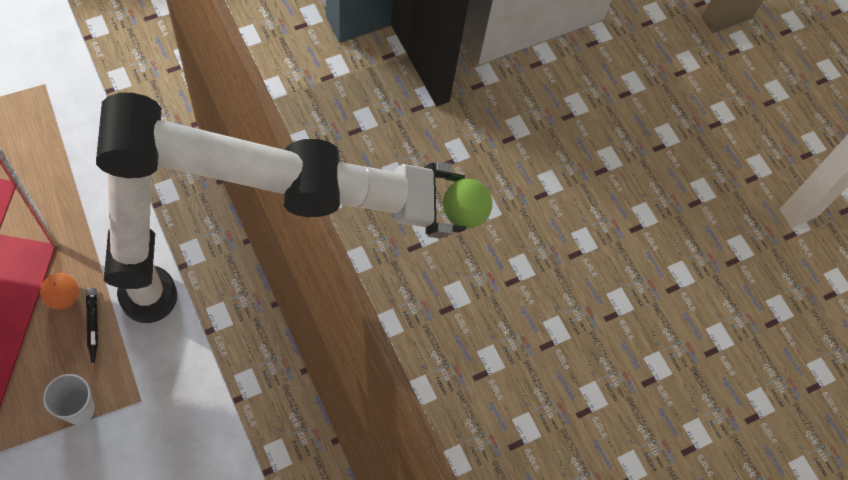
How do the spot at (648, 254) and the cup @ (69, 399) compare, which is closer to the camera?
I'd say the cup @ (69, 399).
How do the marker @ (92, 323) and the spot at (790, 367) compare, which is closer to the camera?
I'd say the marker @ (92, 323).
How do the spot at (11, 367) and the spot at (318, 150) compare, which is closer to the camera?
I'd say the spot at (318, 150).
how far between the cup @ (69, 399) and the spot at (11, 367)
My estimate is 0.11 m.
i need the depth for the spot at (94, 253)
1.73 m, roughly.
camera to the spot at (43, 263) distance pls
Approximately 1.71 m.
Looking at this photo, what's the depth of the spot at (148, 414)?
About 1.63 m from the camera.
